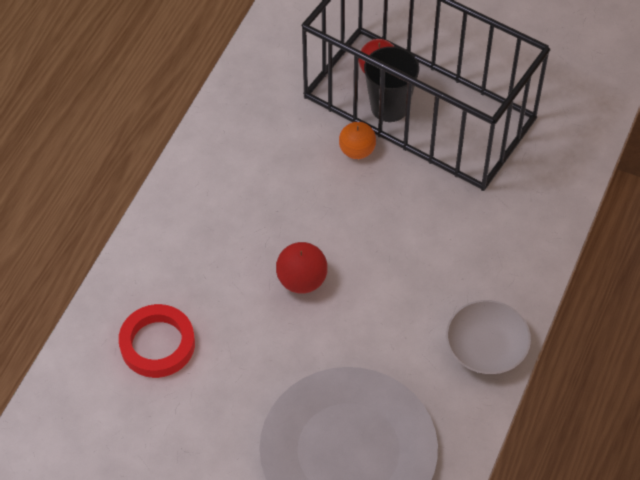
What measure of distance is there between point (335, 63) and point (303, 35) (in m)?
0.175

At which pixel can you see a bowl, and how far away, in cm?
(488,337), 217.6 cm

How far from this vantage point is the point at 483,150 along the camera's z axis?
93.16 inches

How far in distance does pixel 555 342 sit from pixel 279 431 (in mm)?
1162

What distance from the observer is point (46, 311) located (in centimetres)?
315.5

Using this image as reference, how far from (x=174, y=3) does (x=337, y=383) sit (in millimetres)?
1743

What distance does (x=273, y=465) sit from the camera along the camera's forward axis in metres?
2.058

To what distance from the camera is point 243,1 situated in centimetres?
362.9

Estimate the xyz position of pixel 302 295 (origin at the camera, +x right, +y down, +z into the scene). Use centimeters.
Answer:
(-2.7, 8.5, 222.2)

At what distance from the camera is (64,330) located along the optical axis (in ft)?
7.194

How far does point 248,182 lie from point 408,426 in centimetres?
49.8

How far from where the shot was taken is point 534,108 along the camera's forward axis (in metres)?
2.372

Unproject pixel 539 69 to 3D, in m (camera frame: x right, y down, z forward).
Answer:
(0.371, -0.288, 2.456)

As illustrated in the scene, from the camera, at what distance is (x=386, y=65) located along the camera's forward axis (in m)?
2.226

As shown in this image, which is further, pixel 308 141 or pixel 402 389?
pixel 308 141

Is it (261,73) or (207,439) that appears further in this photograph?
(261,73)

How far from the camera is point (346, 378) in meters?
2.131

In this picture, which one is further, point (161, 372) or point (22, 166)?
point (22, 166)
